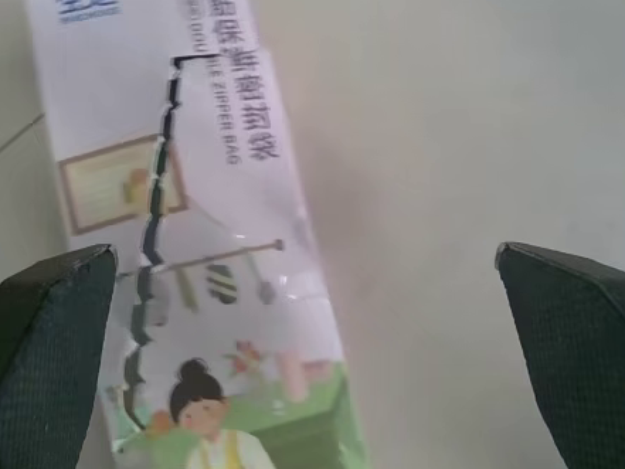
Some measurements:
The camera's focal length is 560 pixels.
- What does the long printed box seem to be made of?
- Thin cardboard
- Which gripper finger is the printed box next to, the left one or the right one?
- The left one
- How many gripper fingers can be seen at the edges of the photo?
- Two
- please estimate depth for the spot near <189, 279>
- 4.9 inches
